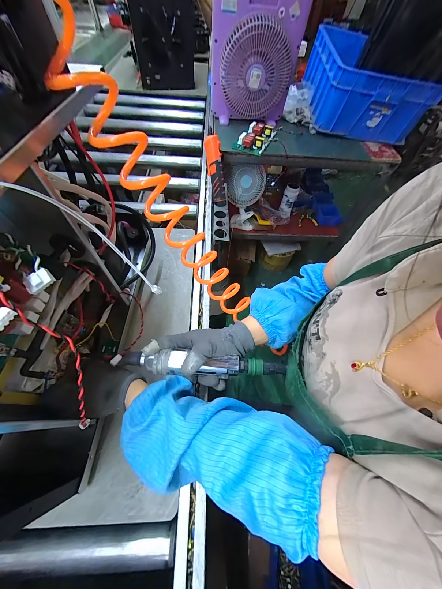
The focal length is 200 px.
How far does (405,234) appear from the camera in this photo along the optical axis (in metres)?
0.195

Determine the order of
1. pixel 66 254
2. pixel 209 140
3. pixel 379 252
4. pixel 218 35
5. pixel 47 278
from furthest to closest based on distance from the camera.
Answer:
pixel 218 35 → pixel 209 140 → pixel 66 254 → pixel 379 252 → pixel 47 278

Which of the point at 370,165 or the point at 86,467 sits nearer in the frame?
the point at 86,467

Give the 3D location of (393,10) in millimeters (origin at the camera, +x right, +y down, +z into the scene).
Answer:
(526, -864, 620)

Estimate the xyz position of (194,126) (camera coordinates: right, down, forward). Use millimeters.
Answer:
(-119, -755, 914)

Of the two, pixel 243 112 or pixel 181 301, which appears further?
pixel 243 112

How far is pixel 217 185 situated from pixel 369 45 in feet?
2.337

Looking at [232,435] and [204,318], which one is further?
[204,318]

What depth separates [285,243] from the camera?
1268 millimetres

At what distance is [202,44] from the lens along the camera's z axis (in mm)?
1278

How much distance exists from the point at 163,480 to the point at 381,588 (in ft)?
0.654

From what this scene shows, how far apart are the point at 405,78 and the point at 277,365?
3.592 feet

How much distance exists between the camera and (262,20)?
61.7 cm

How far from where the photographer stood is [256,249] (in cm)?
127.1

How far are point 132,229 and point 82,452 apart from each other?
0.441 metres

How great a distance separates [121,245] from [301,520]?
1.645 ft

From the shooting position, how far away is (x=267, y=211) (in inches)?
43.19

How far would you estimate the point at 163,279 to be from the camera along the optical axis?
1.661 feet

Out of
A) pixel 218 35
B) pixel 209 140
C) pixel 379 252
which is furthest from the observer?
pixel 218 35

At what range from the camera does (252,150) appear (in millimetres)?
768

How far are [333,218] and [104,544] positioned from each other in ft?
4.635

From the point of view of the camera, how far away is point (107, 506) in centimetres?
30.1

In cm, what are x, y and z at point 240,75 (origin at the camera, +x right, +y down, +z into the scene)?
(7.0, -77.2, 71.7)
